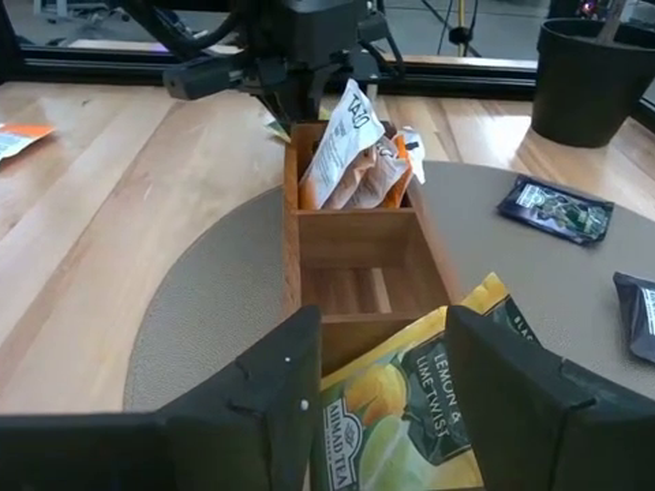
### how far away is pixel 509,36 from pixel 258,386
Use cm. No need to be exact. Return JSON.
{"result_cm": 444}

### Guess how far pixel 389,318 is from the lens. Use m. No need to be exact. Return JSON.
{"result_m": 0.18}

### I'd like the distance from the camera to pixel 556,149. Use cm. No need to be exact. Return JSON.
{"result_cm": 42}

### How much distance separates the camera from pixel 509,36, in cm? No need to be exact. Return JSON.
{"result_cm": 377}

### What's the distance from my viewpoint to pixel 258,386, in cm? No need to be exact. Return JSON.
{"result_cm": 7}

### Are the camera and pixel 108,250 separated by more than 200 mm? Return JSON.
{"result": true}

